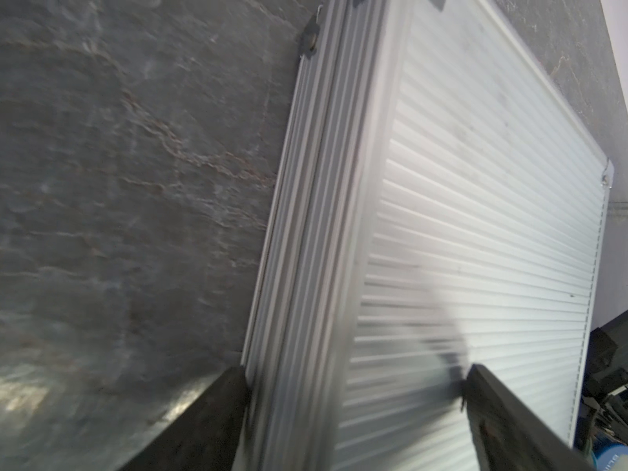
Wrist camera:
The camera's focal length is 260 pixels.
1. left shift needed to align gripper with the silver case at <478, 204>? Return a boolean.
False
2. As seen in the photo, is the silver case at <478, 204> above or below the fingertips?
Above
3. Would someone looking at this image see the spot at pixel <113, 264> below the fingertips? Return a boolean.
False
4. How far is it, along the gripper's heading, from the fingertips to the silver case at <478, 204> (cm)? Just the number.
2.9
